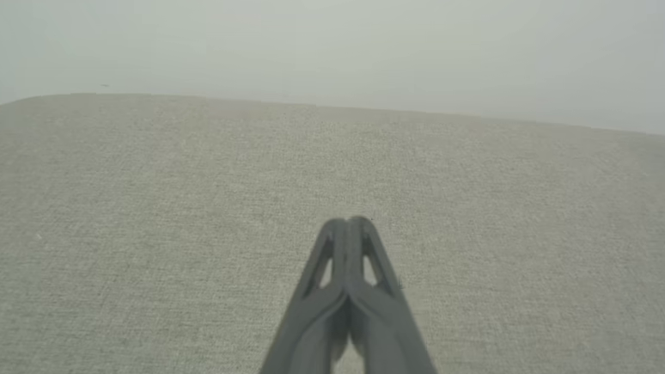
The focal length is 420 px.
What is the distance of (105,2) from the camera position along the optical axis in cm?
62.0

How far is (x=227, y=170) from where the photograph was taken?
1.131 feet

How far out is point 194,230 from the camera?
0.283m

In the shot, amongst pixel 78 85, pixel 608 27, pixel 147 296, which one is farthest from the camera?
pixel 78 85

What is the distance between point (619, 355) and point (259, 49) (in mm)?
577

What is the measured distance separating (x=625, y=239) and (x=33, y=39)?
2.629 ft

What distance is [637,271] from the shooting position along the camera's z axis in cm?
26.2

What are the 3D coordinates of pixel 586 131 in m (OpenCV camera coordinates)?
(0.284, -0.063, 0.452)

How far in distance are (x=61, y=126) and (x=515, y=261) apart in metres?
0.414

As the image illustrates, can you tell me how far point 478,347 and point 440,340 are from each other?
0.021 m

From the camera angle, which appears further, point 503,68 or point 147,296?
point 503,68

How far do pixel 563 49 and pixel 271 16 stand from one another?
1.401 ft

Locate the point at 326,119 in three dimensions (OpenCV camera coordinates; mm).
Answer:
(-6, -73, 455)

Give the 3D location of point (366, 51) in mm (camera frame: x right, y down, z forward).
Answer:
(50, -199, 623)

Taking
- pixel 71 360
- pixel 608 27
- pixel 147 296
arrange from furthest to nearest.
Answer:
pixel 608 27 > pixel 147 296 > pixel 71 360

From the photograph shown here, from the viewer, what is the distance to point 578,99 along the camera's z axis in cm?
64.3

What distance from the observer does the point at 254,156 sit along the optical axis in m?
0.367

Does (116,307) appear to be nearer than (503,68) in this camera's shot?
Yes

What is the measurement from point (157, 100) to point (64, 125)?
99 mm

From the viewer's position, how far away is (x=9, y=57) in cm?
68.2

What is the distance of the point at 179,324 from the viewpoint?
22.3 cm

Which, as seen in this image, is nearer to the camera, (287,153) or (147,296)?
(147,296)

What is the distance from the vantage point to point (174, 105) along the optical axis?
0.472 metres
